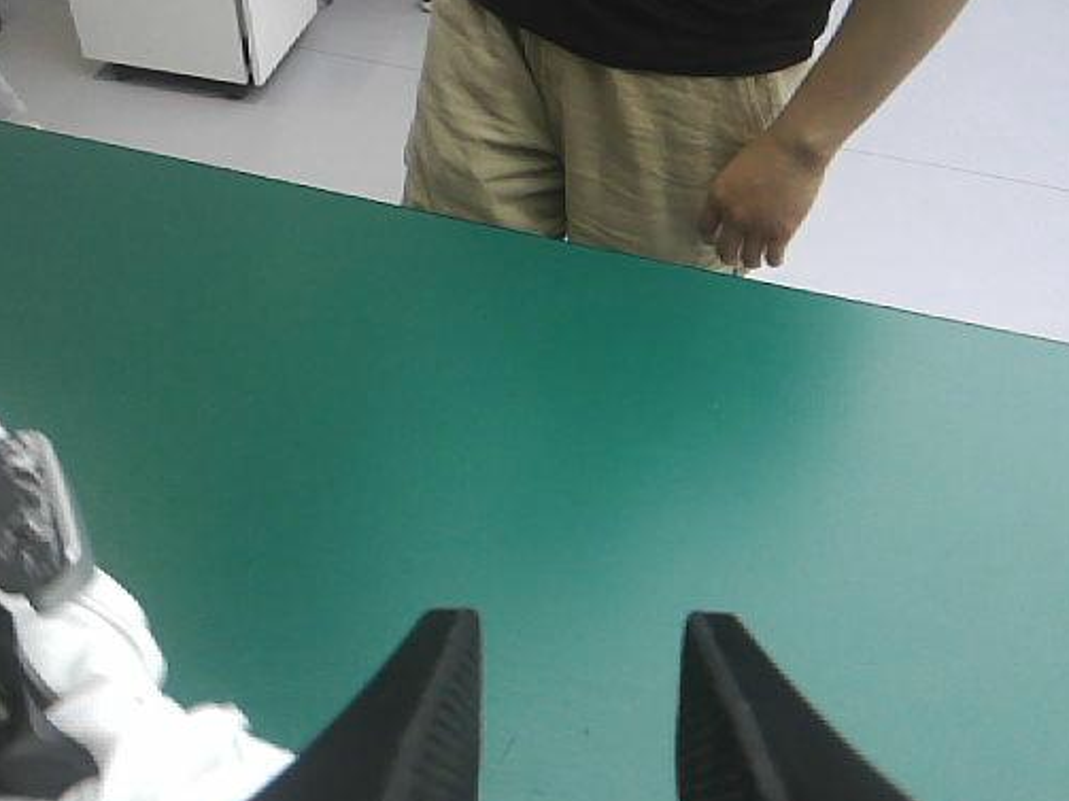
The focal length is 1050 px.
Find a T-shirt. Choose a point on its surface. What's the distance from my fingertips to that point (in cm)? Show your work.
Where the fingertips would meet: at (580, 685), depth ≈ 12.2 cm
T-shirt: at (659, 11), depth ≈ 76.2 cm
Forward = object depth − fingertip depth = 76.2 − 12.2 = 64.0 cm
Right of the fingertips ≈ 6.4 cm
Down from the fingertips ≈ -32.0 cm
Total distance = √(forward² + right² + down²) = √(64.0² + 6.4² + (-32.0)²) = 71.8 cm
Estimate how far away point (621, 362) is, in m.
0.705
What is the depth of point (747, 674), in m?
0.102
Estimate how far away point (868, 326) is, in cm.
75.6
